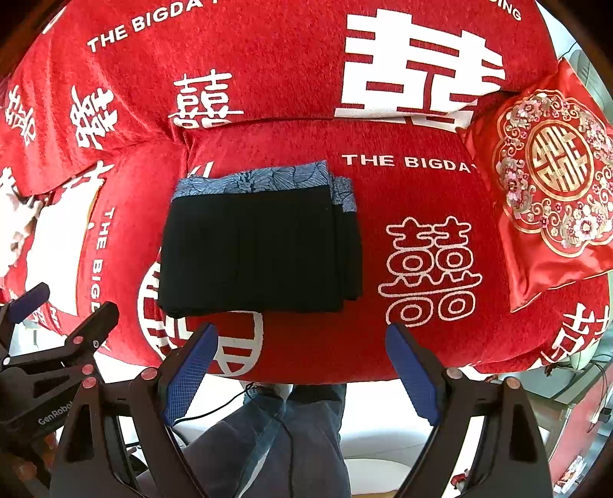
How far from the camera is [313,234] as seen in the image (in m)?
0.29

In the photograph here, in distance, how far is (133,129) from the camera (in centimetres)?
38.4

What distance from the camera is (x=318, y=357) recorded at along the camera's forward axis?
34.0cm

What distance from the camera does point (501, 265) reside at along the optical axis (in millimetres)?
317

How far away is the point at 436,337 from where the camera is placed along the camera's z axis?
1.049ft

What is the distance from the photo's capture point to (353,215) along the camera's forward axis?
0.998 ft

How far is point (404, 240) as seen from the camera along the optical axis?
0.34 meters

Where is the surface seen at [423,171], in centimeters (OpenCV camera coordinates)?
(22.8, -16.6, 37.6)

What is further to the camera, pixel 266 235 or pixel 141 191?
pixel 141 191

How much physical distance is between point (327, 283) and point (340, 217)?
89mm

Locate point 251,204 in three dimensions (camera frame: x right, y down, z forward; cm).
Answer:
(-6.8, -7.6, 30.8)

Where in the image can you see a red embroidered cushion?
(548, 188)

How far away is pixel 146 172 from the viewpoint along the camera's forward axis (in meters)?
0.45

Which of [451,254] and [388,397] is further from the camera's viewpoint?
[388,397]

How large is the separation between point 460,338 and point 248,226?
1.256 feet

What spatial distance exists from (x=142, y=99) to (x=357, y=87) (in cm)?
45.6

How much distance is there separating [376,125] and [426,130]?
0.12 metres

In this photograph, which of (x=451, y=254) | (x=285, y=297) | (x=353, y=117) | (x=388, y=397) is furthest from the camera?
(x=388, y=397)
